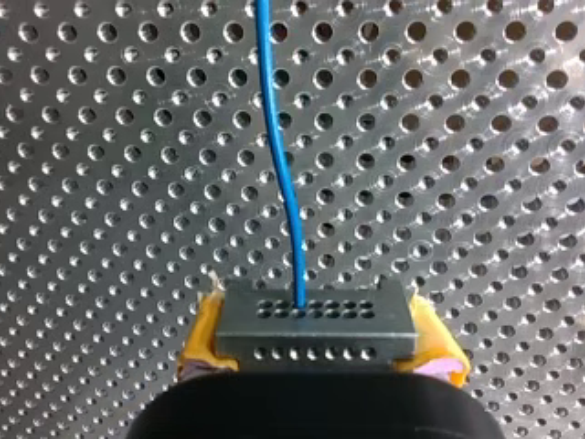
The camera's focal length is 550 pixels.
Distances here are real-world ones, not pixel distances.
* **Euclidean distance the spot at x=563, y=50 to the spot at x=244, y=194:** 0.162 m
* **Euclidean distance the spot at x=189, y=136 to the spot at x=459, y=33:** 0.137 m
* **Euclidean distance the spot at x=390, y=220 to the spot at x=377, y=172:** 0.028 m
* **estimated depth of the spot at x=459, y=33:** 0.234 m
